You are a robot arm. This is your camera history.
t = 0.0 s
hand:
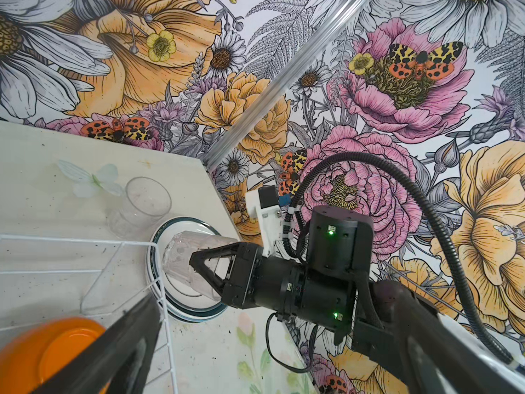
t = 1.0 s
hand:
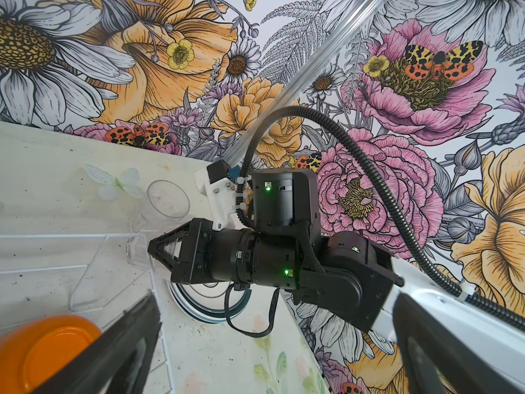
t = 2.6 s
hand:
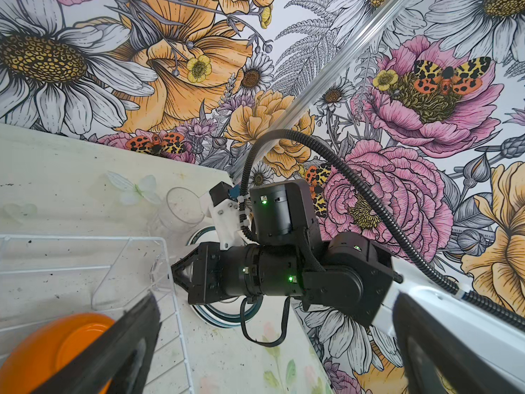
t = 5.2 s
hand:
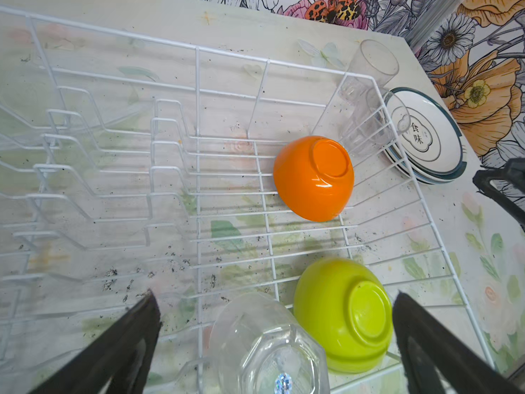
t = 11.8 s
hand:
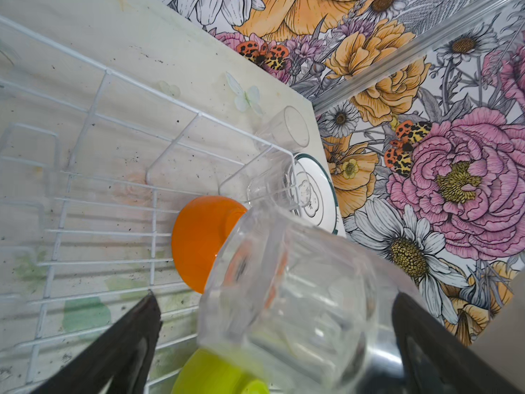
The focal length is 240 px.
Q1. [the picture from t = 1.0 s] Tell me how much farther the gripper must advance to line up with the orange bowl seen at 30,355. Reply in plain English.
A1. It's 6.7 cm.

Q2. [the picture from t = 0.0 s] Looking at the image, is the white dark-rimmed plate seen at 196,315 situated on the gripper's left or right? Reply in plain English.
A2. Easy: left.

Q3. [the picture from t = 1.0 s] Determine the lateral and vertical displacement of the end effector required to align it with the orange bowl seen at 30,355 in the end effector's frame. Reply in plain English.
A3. You'd go 22.6 cm left and 15.1 cm down.

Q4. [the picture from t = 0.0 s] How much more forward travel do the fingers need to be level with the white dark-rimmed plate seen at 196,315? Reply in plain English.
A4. Something like 20.7 cm.

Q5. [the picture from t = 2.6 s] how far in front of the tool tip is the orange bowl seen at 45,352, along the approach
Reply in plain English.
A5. 7.4 cm more.

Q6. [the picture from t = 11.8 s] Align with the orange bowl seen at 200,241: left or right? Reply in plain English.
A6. left

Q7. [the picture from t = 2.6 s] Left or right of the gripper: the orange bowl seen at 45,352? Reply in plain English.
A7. Left!

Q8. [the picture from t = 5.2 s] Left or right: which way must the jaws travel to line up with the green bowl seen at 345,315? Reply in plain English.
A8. I'd say right.

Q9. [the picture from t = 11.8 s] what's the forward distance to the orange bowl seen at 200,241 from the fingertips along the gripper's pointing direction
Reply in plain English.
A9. Around 14.1 cm to go.

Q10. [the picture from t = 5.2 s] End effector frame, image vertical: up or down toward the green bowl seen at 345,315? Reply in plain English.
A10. Go down to aim at the green bowl seen at 345,315.

